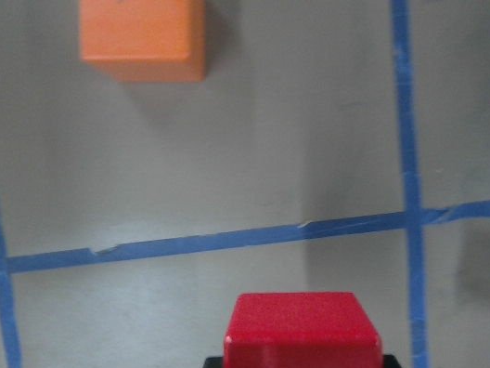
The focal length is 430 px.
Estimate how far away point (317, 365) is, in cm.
13.6
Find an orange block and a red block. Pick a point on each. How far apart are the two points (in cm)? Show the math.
Orange block: pixel (138, 41), depth ≈ 19.3 cm
Red block: pixel (303, 357), depth ≈ 13.6 cm
Offset across the image ≈ 14.2 cm
Depth offset = 19.3 - 13.6 = 5.7 cm
Straight-line distance = √(offset across the image² + depth offset²) = √(14.2² + 5.7²) = 15.3 cm
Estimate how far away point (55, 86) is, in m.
0.24
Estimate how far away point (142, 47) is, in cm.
19.4
